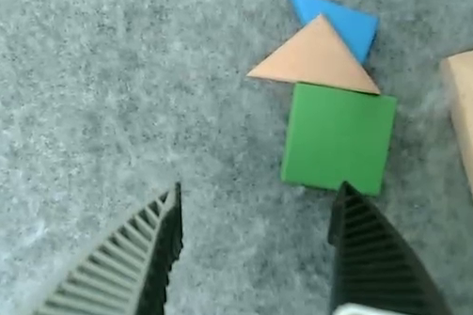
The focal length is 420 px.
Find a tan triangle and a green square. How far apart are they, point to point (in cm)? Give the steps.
Tan triangle: at (314, 56), depth ≈ 13.4 cm
Green square: at (340, 136), depth ≈ 13.4 cm
Difference across the image ≈ 2.7 cm
Depth difference = 13.4 − 13.4 = 0.0 cm
Total distance = √(difference across the image² + depth difference²) = √(2.7² + 0.0²) = 2.7 cm
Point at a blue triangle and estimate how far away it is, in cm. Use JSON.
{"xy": [348, 19], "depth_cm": 14.2}
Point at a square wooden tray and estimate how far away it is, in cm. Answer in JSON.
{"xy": [465, 126], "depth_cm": 13.7}
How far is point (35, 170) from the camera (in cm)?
15.2
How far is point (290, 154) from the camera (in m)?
0.136
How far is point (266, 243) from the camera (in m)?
0.145
